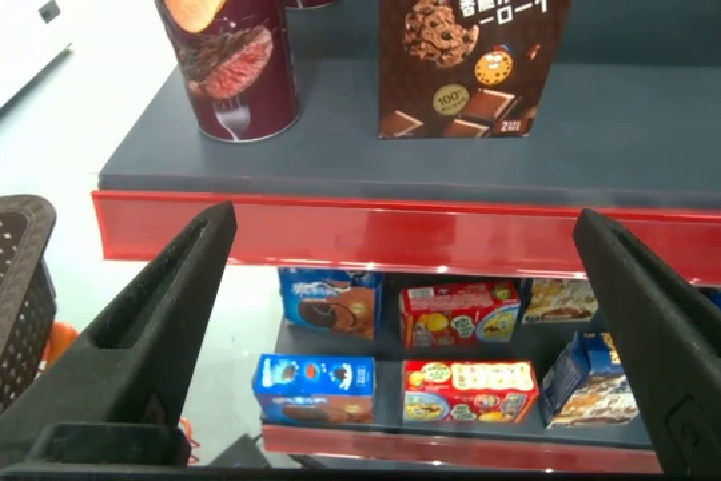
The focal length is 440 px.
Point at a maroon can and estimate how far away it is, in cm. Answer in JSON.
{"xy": [226, 32], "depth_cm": 20.3}
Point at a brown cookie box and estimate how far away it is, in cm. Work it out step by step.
Pixel: (415, 68)
Edges: (379, 69), (549, 69)
Apparent span = 549 − 379 = 170 px
True span ≈ 8.6 cm
Distance = focal length × true span ÷ apparent span = 440 × 8.6 ÷ 170 = 22.3 cm
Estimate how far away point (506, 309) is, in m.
0.56
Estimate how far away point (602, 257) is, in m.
0.11
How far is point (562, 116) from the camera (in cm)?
26.4
